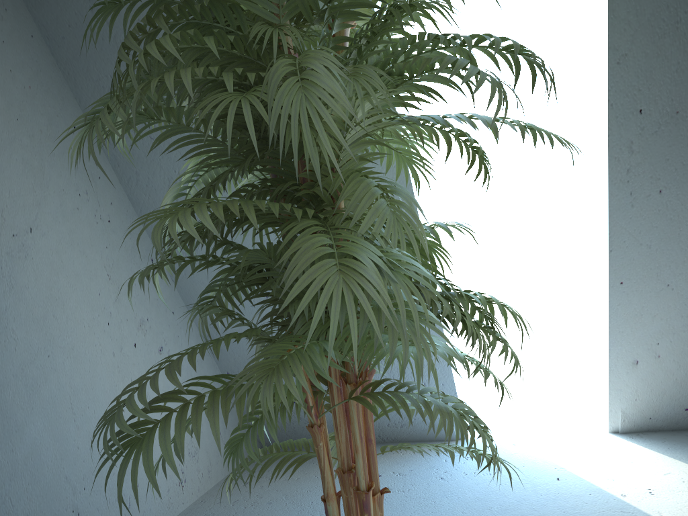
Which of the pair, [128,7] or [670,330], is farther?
[670,330]

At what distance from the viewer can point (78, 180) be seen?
2.10 meters

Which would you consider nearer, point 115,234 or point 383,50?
point 383,50

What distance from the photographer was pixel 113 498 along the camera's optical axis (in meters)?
2.08

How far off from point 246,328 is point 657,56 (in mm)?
1915

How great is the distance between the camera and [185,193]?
4.57ft

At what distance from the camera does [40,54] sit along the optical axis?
2.00 m

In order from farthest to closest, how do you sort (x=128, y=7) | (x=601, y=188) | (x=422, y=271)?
(x=601, y=188) > (x=128, y=7) > (x=422, y=271)

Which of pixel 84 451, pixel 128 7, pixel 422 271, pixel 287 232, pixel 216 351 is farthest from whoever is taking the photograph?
pixel 84 451

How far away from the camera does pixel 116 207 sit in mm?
2294

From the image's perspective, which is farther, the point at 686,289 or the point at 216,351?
the point at 686,289

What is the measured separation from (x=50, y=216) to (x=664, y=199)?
207 centimetres

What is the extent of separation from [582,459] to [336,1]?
2180 millimetres

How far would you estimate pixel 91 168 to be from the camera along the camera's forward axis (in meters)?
2.18

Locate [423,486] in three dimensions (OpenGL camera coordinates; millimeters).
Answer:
(324, -932, -2426)

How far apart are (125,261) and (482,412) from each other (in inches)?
80.3

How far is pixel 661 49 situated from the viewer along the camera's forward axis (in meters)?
1.77

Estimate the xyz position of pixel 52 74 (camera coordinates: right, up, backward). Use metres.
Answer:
(-1.00, 0.63, -2.04)

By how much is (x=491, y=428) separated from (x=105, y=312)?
198 centimetres

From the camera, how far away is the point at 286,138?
3.21 ft

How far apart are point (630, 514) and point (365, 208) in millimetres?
1660

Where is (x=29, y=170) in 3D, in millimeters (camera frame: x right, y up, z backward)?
(-994, 278, -1886)

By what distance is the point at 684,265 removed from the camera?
7.25 feet
